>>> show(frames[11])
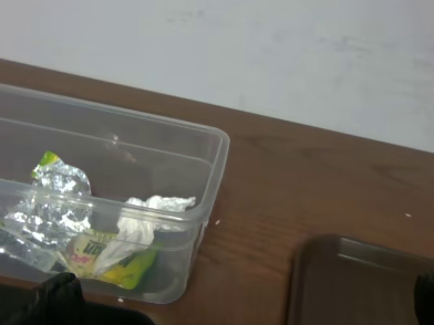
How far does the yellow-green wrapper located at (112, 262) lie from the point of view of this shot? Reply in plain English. Measured from the camera, the yellow-green wrapper located at (112, 262) is 0.270 m away.
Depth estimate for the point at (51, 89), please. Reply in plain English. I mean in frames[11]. The distance between the lens and the point at (51, 89) is 0.596 m.
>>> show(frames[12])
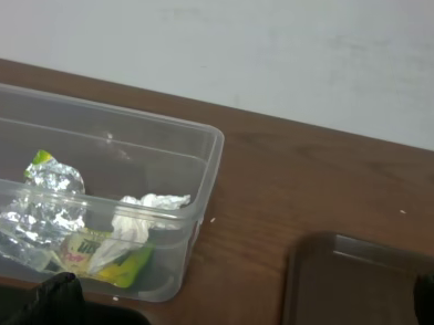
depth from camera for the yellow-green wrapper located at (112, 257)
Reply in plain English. From the lens, the yellow-green wrapper located at (112, 257) is about 0.272 m away.
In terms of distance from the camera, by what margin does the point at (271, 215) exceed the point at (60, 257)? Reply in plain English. The point at (271, 215) is farther from the camera than the point at (60, 257) by 0.107 m.
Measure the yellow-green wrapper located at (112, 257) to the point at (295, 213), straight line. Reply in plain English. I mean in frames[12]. Measured in 3D, the distance from the yellow-green wrapper located at (112, 257) to the point at (295, 213) is 0.209 m.
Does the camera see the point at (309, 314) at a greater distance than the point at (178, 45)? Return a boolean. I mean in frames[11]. False
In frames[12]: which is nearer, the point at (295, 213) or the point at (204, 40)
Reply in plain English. Of the point at (295, 213) and the point at (204, 40), nearest the camera position is the point at (295, 213).
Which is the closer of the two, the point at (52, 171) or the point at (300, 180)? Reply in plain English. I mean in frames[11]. Depth-wise, of the point at (52, 171) and the point at (300, 180), the nearer is the point at (52, 171).
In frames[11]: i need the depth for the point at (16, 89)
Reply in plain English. Seen from the camera, the point at (16, 89) lies at a depth of 0.345 m.
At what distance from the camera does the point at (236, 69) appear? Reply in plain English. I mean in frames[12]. The point at (236, 69) has a depth from the camera of 0.597 m.
